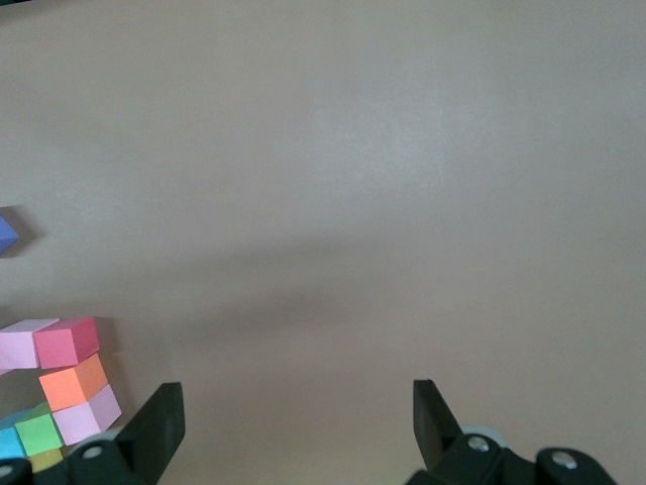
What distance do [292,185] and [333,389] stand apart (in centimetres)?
34.7

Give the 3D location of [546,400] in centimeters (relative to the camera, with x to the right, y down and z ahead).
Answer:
(37.1, 26.2, 64.9)

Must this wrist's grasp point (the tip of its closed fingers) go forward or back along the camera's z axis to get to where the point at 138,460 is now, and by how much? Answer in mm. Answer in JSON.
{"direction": "back", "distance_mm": 50}

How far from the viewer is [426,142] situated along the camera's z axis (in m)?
0.598

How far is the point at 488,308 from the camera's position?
0.631 m

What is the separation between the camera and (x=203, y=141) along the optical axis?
0.610m

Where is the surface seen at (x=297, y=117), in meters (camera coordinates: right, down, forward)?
(-0.043, -0.194, 0.600)

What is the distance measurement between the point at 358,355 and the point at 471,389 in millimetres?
199

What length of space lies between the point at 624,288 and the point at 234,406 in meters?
0.669

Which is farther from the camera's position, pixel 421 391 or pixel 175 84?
pixel 175 84

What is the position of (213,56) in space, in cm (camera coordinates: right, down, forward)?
(-17.0, -28.6, 59.1)

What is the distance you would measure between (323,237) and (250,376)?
26.7cm

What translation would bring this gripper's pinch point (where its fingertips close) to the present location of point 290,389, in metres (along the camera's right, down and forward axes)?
(-0.049, 0.187, 0.498)

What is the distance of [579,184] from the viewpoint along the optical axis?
23.55 inches

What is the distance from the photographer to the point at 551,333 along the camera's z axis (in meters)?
0.633

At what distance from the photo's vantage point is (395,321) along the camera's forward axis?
2.095 feet

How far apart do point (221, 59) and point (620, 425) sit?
0.880 meters

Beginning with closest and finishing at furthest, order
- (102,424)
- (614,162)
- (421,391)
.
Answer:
(421,391) → (614,162) → (102,424)

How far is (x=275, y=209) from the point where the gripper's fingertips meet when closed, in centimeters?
47.6

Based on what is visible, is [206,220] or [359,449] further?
[359,449]

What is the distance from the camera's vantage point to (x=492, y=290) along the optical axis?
0.626 meters

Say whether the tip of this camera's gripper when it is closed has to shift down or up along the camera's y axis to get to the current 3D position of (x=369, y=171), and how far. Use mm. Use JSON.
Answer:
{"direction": "up", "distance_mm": 173}

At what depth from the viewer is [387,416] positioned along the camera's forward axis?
2.173ft

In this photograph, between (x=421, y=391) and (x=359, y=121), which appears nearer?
(x=421, y=391)

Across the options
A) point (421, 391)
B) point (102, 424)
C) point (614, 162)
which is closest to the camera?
point (421, 391)

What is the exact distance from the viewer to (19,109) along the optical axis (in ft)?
2.007

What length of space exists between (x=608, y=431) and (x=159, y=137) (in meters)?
0.882
